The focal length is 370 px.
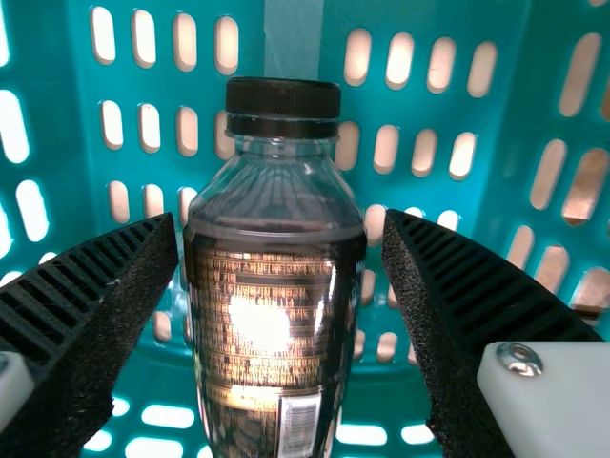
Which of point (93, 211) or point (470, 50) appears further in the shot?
point (93, 211)

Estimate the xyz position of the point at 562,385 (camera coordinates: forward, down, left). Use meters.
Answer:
(0.062, 0.027, -0.043)

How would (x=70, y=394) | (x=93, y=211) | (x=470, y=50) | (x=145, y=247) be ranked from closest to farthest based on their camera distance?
(x=70, y=394)
(x=145, y=247)
(x=470, y=50)
(x=93, y=211)

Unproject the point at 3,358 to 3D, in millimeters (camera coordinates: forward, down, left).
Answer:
(67, 25, 55)

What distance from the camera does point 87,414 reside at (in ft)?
0.272

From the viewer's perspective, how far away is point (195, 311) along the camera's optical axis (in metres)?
0.123

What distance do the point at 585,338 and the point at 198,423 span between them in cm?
17.2

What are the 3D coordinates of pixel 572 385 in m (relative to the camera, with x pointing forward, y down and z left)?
(0.062, 0.027, -0.045)

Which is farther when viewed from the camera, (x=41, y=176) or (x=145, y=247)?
(x=41, y=176)

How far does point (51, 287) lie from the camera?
0.289 ft

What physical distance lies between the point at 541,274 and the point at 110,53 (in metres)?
0.201

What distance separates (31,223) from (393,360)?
0.183 metres

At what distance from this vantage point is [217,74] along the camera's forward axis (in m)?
0.152

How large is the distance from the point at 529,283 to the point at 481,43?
102 millimetres

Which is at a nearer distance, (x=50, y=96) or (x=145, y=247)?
(x=145, y=247)

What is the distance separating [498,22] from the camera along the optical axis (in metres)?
0.140

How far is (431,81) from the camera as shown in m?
0.149

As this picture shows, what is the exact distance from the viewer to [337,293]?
0.377 feet

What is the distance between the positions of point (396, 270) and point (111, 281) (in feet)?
0.272

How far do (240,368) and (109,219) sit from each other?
10.8 centimetres

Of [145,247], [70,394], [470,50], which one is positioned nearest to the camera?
[70,394]

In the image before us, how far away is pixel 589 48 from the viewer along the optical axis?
131 millimetres

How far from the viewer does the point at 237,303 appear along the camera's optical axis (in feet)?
0.366
